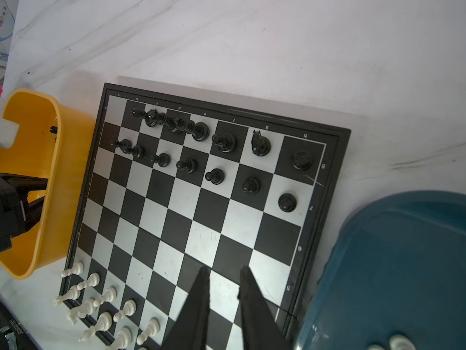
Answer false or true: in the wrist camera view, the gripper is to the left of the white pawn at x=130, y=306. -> False.
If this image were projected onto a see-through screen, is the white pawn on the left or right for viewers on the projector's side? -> Left.
